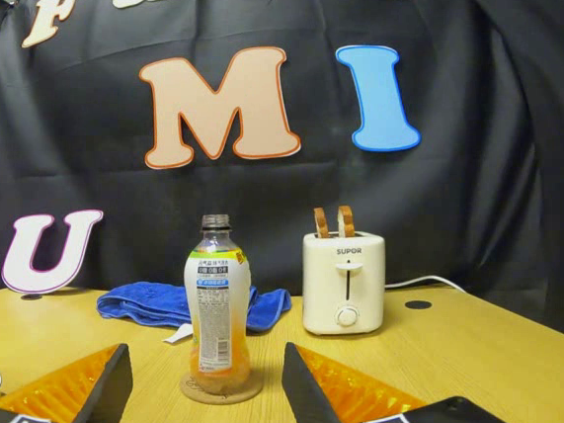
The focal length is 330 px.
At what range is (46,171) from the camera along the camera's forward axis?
2.365 ft

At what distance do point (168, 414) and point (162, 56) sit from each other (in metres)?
0.879

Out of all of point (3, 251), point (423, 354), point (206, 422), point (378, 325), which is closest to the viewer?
point (206, 422)

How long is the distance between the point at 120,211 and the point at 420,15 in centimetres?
105.3

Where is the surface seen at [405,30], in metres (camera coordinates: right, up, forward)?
(0.373, 0.552, 0.693)

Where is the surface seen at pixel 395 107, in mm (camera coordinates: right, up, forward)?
(288, 282, 705)

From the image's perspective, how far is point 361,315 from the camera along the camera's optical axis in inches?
18.07

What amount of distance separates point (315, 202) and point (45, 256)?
2.536 ft

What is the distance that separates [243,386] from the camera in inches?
12.34

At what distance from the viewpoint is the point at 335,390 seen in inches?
4.12

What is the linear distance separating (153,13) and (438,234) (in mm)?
1035

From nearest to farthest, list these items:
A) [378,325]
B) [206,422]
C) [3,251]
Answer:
[206,422]
[378,325]
[3,251]

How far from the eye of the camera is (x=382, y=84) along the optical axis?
27.83 inches

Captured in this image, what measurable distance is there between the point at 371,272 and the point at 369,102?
1.565 feet

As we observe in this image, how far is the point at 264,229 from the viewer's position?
740 millimetres

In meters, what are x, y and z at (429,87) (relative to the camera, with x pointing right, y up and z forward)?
(0.392, 0.348, 0.692)

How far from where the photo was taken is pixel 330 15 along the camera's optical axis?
2.338 feet

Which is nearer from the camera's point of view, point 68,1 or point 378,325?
point 378,325

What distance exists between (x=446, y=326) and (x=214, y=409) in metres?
0.401

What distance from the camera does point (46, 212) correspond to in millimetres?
724

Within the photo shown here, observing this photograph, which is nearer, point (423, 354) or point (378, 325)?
point (423, 354)

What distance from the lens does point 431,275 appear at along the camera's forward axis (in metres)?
0.708

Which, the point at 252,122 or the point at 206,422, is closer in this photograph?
the point at 206,422
